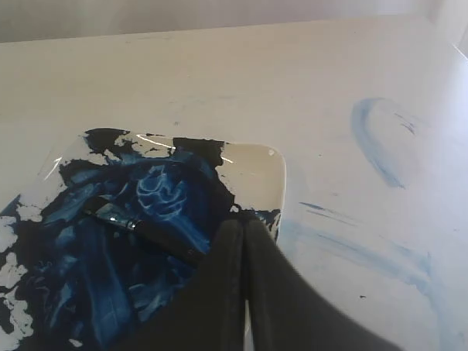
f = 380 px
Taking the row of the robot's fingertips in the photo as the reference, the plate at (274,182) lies above it.
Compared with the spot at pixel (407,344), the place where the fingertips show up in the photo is higher.
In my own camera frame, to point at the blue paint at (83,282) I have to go down.
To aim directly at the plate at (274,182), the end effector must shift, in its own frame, down.
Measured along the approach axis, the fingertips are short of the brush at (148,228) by 174 millimetres.
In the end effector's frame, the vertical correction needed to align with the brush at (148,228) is 99 millimetres down.
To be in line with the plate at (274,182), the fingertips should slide 35 millimetres to the right.
